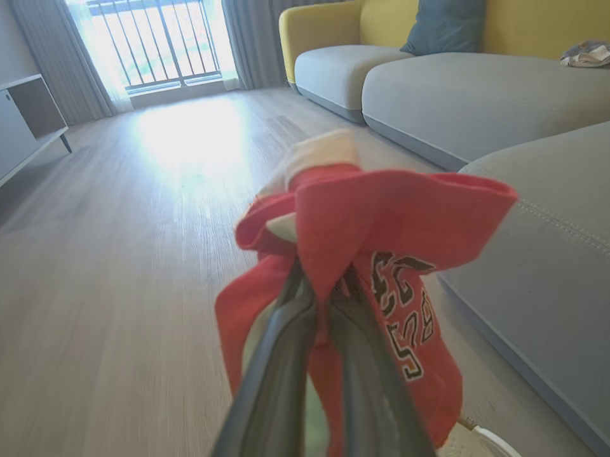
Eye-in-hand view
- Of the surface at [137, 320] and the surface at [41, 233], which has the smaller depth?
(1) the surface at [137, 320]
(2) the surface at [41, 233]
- 1
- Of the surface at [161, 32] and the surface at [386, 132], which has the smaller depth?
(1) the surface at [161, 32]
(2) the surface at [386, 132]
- 2
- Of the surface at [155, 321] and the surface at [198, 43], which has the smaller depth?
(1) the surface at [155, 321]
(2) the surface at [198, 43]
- 1
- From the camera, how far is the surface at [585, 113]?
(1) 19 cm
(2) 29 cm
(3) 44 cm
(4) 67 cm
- 4
